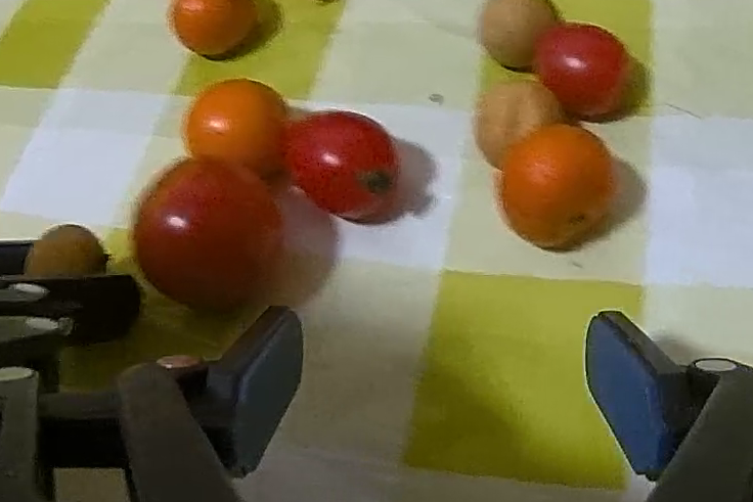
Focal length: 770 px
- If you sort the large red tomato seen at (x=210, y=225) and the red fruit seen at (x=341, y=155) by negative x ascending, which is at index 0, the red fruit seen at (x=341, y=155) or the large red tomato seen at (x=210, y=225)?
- The red fruit.
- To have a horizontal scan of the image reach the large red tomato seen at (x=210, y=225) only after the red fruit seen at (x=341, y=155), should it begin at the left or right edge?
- Right.
